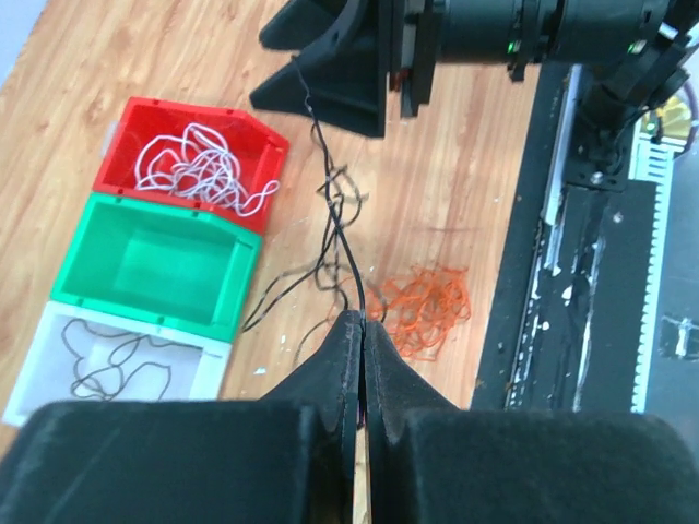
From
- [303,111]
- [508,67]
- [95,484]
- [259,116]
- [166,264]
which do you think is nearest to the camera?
[95,484]

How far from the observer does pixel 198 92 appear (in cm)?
62.7

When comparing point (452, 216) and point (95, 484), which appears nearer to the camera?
point (95, 484)

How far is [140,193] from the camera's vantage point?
503 mm

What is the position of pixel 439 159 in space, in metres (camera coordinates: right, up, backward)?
(0.108, 0.122, -0.563)

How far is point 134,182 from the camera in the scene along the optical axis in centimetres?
55.6

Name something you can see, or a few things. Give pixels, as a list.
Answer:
- thin black cable (333,213)

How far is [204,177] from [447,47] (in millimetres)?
403

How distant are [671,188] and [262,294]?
48.0 centimetres

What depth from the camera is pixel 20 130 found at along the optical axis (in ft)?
2.10

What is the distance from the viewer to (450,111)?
0.58 metres

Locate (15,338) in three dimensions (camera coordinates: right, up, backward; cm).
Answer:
(-39.0, -9.0, -55.7)

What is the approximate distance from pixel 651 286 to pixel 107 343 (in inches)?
23.75

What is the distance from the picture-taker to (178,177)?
549mm

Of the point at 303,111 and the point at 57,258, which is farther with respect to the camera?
the point at 57,258

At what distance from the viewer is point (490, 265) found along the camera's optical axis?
521mm

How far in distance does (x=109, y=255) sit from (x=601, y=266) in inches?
21.63

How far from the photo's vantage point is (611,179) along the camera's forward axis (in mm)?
528
